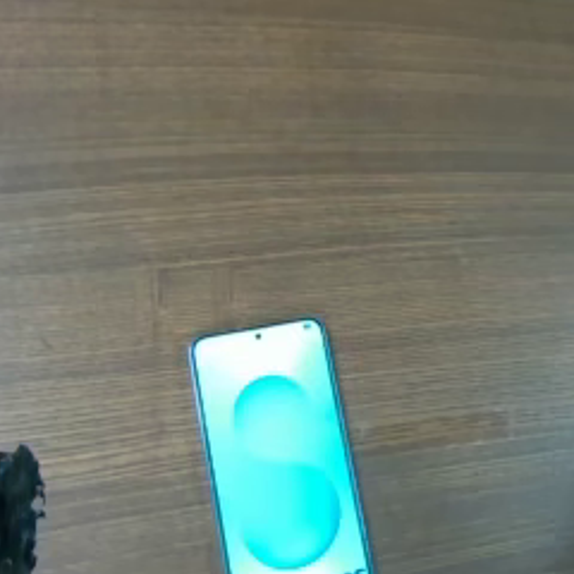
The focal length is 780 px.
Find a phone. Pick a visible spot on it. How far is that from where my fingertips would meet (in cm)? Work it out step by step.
Where the fingertips would meet: at (395, 498), depth ~ 9.5 cm
Phone: at (261, 369), depth ~ 39.3 cm
Ahead = object depth - fingertip depth = 39.3 - 9.5 = 29.8 cm
Right of the fingertips ~ -7.1 cm
Down from the fingertips ~ 4.0 cm
Total distance = sqrt(ahead**2 + right**2 + down**2) = sqrt(29.8**2 + (-7.1)**2 + 4.0**2) = 30.9 cm
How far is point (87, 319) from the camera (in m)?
0.38
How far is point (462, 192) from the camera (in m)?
0.47
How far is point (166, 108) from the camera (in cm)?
41.8
